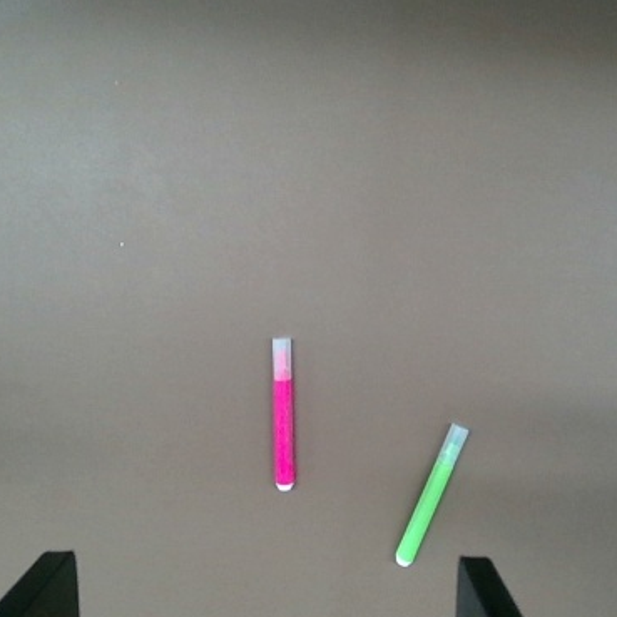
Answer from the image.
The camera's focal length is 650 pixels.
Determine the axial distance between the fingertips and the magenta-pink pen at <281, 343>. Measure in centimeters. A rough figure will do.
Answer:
39 cm
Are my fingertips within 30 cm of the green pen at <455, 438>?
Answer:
no
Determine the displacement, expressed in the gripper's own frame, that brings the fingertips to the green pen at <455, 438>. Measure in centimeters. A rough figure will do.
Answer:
right 13 cm; down 7 cm; forward 38 cm
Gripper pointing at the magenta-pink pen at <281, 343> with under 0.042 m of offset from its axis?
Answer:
yes
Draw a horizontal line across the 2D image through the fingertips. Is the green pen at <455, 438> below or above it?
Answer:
above
